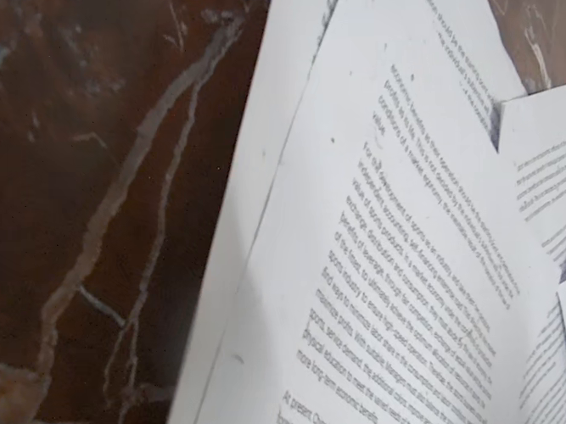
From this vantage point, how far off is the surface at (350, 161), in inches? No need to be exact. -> 7 in
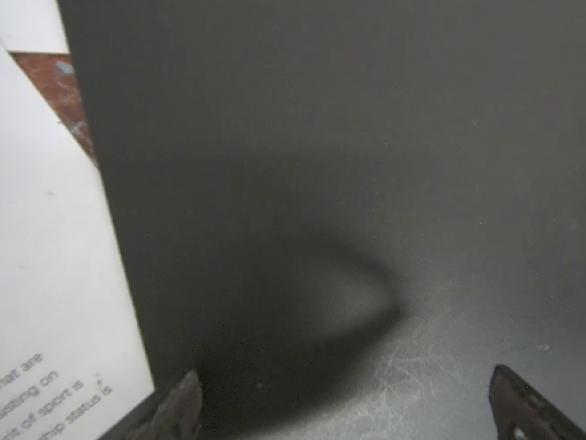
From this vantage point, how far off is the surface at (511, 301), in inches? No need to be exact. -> 5 in
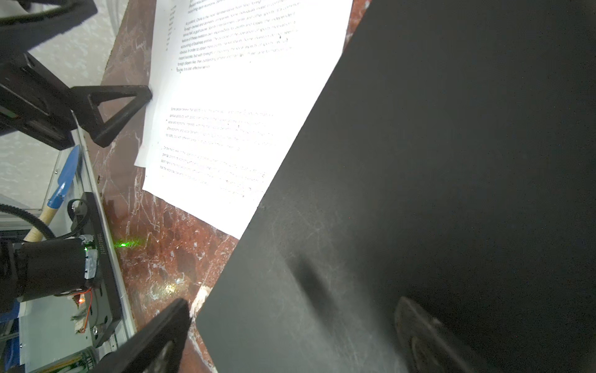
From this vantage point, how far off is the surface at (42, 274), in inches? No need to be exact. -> 9 in
